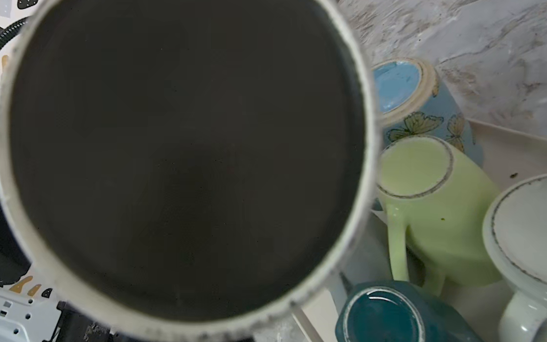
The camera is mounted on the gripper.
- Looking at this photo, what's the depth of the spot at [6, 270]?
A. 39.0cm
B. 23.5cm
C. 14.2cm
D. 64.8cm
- B
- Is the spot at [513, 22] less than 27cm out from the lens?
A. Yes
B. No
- B
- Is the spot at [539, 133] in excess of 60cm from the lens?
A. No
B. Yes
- A
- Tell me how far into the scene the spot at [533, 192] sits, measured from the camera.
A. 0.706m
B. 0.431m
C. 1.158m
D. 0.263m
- D
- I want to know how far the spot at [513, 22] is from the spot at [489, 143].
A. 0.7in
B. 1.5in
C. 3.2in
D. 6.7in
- D
